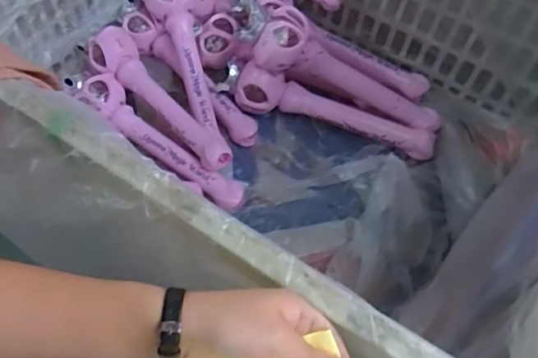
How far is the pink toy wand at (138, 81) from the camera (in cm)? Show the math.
Edges: (96, 34), (219, 169)
Actual size ~ 30.7 cm
Size in the image = sqrt((219 - 96)**2 + (169 - 34)**2) = 183 px
Focal length ~ 540 px
Distance from the camera = focal length * actual size / size in the image = 540 * 30.7 / 183 = 90.6 cm
